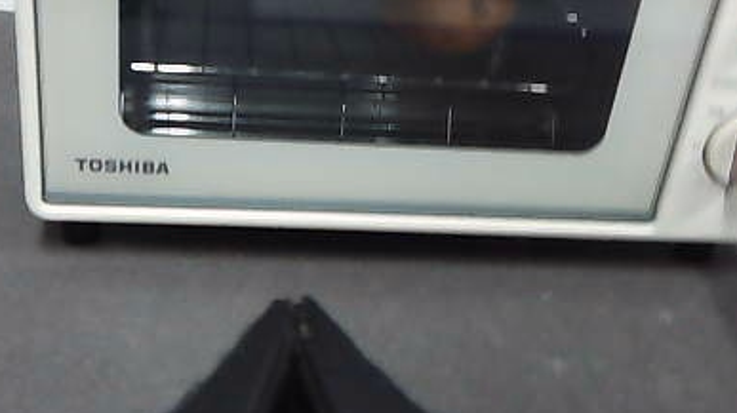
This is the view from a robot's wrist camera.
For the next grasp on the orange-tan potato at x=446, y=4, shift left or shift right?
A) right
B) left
A)
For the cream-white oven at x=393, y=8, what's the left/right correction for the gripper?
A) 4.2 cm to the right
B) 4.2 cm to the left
A)
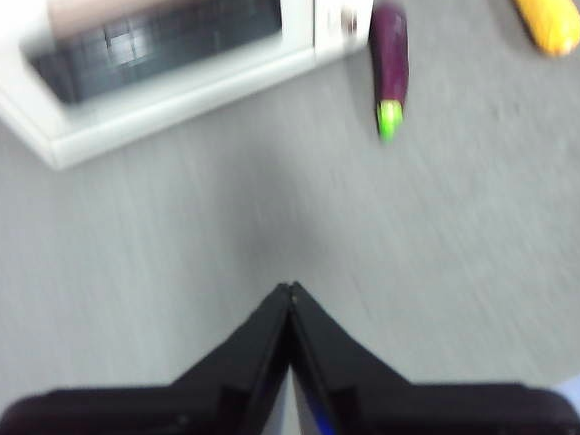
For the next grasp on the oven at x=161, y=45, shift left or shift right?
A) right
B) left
B)
